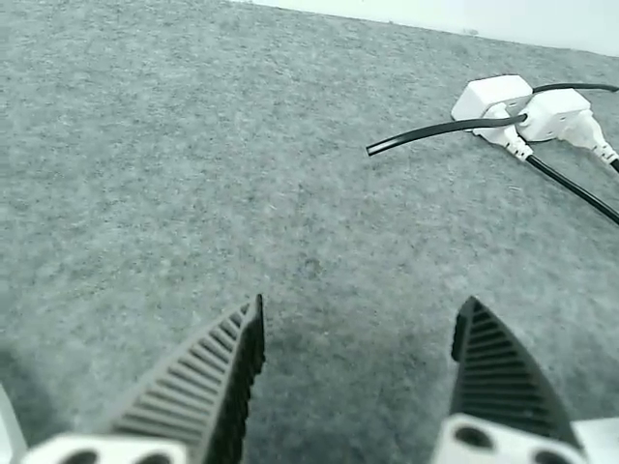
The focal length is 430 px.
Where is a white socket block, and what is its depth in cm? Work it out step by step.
Pixel: (482, 94)
Edge pixels: (459, 100), (531, 92)
Size in pixels = √((531 − 459)² + (100 − 92)²) = 72 px
Actual size ≈ 4.8 cm
Depth = focal length × actual size / size in pixels = 430 × 4.8 / 72 = 28.7 cm
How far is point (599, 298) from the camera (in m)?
0.230
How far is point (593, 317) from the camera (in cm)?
22.1
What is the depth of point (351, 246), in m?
0.225
